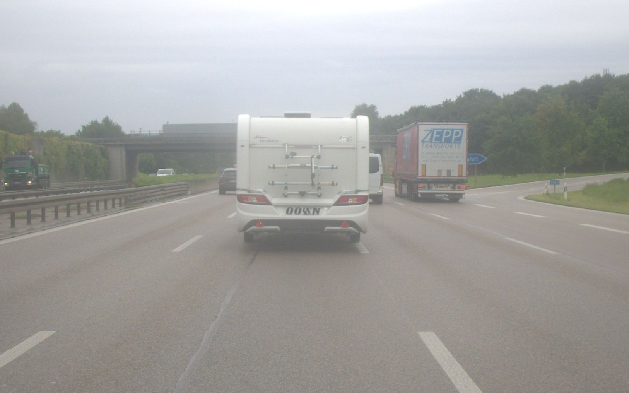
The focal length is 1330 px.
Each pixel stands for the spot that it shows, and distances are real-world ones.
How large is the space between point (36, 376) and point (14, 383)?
46 centimetres

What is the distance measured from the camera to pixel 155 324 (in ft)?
42.4

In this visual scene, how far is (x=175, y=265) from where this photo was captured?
20.6 metres

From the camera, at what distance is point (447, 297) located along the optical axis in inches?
623

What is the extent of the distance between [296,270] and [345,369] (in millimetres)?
9655

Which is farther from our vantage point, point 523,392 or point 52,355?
point 52,355

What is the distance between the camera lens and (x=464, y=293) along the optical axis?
1662cm

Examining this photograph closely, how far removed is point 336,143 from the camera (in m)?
23.1

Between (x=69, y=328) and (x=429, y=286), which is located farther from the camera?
(x=429, y=286)

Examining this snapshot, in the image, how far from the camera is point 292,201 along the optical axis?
75.5ft

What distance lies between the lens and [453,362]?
34.3 ft

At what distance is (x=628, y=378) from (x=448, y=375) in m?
1.32

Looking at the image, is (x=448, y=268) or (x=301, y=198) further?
(x=301, y=198)

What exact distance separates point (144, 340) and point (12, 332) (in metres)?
1.38

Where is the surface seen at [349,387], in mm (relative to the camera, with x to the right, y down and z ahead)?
(246, 1325, 9284)

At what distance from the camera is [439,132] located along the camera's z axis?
64.5 meters

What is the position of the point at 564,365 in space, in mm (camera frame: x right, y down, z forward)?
(1945, 1303, 10296)

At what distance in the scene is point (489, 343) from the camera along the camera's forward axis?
1167cm

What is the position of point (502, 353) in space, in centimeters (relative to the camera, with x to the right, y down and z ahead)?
(156, 130, 1102)

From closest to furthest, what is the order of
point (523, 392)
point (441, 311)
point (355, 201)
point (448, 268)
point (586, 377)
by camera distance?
point (523, 392)
point (586, 377)
point (441, 311)
point (448, 268)
point (355, 201)

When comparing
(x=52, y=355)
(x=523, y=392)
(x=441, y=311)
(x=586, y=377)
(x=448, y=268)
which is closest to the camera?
(x=523, y=392)

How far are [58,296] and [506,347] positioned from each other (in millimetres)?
6169

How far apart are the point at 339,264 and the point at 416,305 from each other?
20.7 ft
